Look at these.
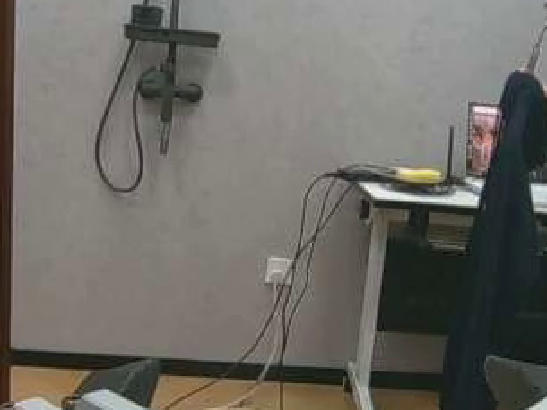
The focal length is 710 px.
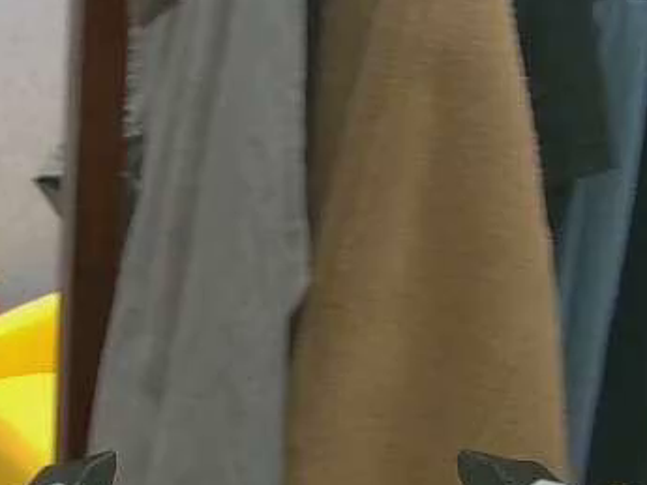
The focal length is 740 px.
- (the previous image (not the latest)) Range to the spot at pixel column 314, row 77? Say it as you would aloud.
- Two hundred twenty-one centimetres.
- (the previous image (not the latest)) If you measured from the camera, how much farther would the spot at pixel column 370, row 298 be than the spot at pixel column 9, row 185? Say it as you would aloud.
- Sixty-five centimetres.
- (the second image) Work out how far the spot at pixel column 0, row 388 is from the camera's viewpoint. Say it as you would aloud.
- One hundred sixty-seven centimetres.
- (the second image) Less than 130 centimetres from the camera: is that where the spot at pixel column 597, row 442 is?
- Yes.
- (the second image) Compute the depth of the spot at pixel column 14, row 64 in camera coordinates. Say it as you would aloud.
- Two hundred centimetres.
